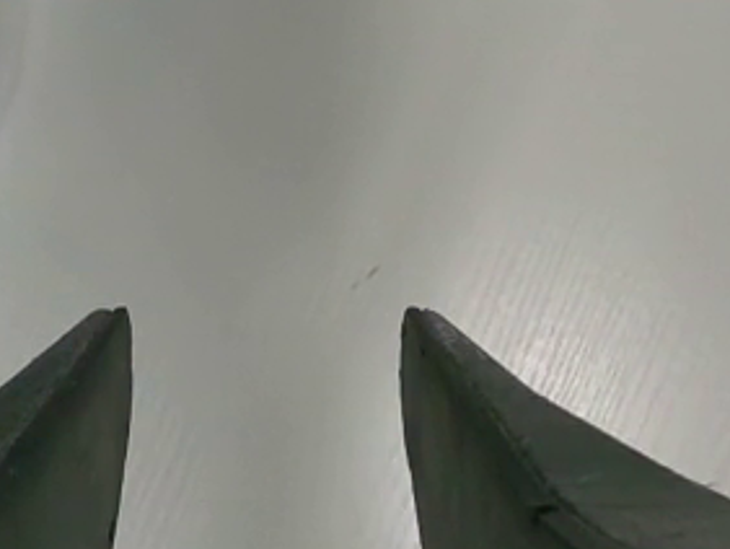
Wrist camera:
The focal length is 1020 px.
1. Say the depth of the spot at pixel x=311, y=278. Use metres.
approx. 0.330 m
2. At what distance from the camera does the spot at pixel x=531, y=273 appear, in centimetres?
approx. 32.8 cm
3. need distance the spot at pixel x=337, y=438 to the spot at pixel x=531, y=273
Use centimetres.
approx. 8.3 cm
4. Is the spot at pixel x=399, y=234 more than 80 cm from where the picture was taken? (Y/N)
N
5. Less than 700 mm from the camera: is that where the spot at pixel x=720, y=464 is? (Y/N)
Y
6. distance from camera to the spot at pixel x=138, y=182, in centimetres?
approx. 32.7 cm
